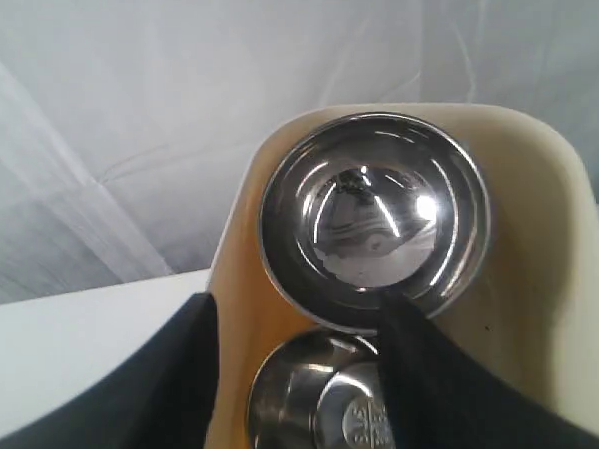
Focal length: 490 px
Query: How far does the camera sit from point (64, 75)? Give it in mm. Return JSON.
Result: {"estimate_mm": 339}
Query: I need the actual distance from point (64, 75) to point (202, 241), not the on-screen one. Give it in mm. Return JSON.
Result: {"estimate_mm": 218}
Query: Find the distance between point (591, 120) and the camera. Give it in mm. Return JSON.
Result: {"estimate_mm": 423}
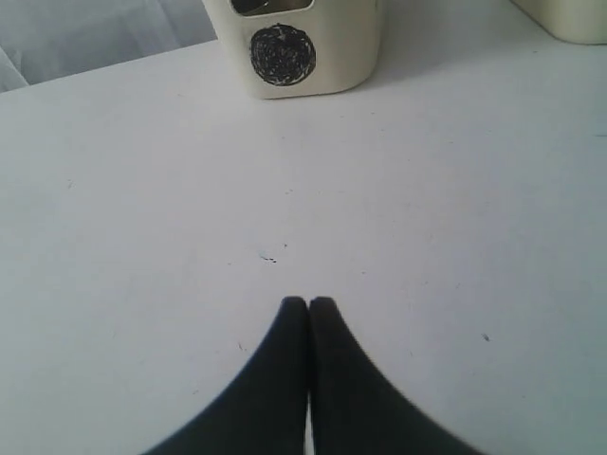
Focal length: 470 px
Query: How far does the camera sit from the circle bin near (299, 48)? Give it in mm. Return JSON.
Result: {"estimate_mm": 450}
Query: I need the actual distance from the circle bin near (299, 48) to point (209, 190), not the on-screen one. Give it in mm. Return JSON.
Result: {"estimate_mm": 163}
Query: Find the distance between point (177, 63) and the camera. Give it in mm. Return JSON.
Result: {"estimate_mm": 649}
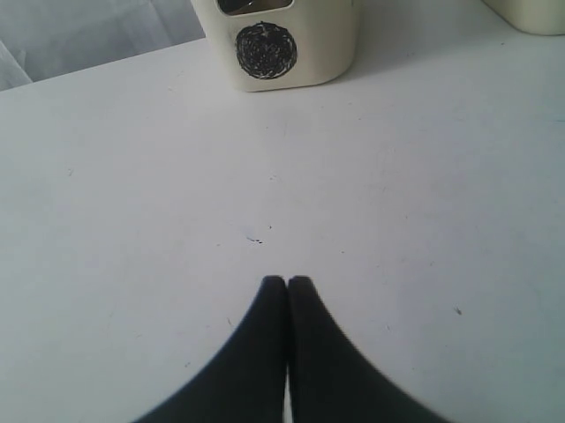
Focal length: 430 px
Query: How far does the camera sit from the circle bin near (282, 43)? Give it in mm. Return JSON.
Result: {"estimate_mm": 448}
Query: I need the actual distance from the circle bin near (282, 43) to point (44, 29), not the on-screen one. Give it in mm. Return JSON.
Result: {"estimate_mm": 500}
Query: Find the distance between point (302, 242) and the camera. Give it in mm. Return JSON.
Result: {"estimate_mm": 314}
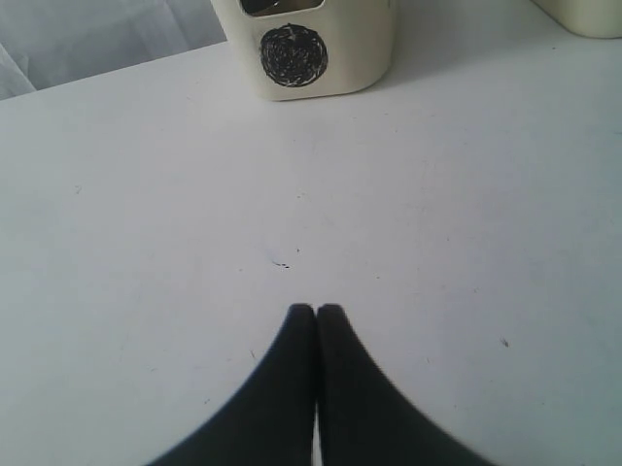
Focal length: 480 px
Query: How far does the camera sit from the circle bin near (311, 48)? Give it in mm. Return JSON.
Result: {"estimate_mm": 449}
Query: I need the actual distance from the circle bin near (311, 48) to point (156, 311), not the on-screen one. Give it in mm. Return JSON.
Result: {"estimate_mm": 274}
Query: Find the distance between point (296, 298) and the camera. Give it in mm. Return JSON.
Result: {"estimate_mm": 301}
